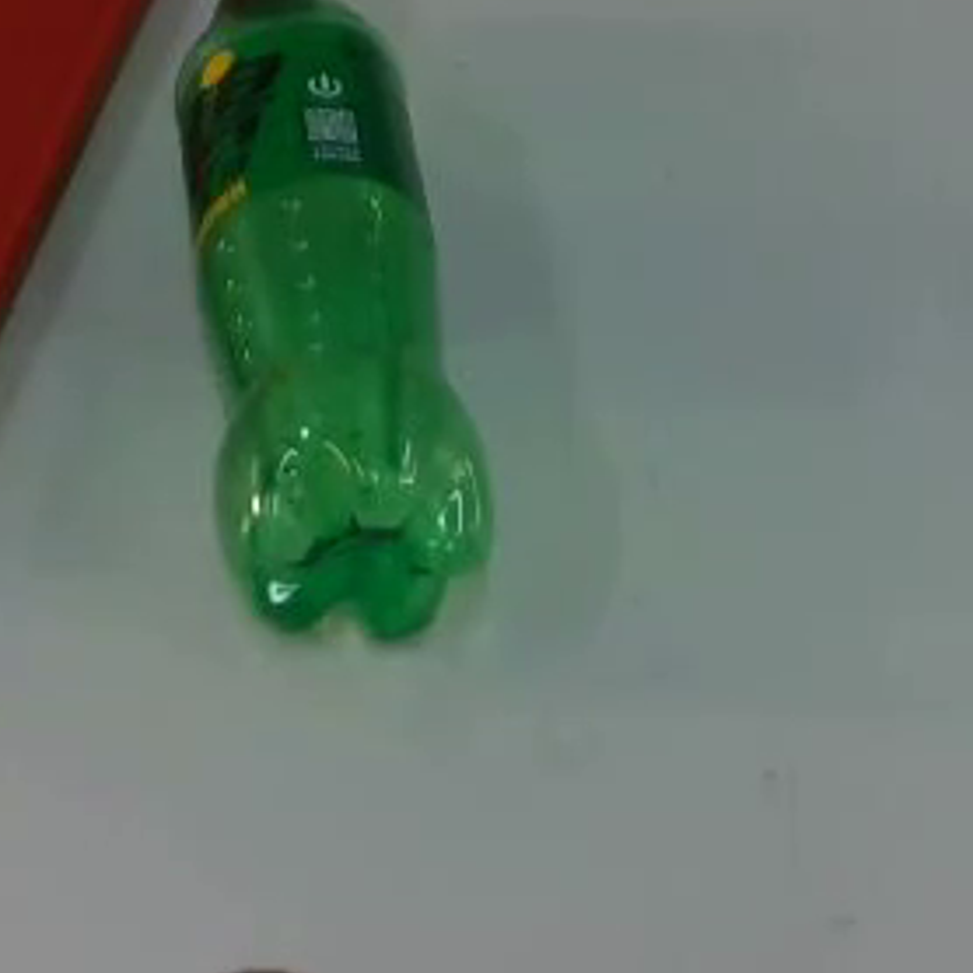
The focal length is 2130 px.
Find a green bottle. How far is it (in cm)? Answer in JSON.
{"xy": [355, 491], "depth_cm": 45.8}
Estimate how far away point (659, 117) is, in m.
0.607
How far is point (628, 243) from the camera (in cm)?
57.3
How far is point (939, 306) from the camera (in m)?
0.556
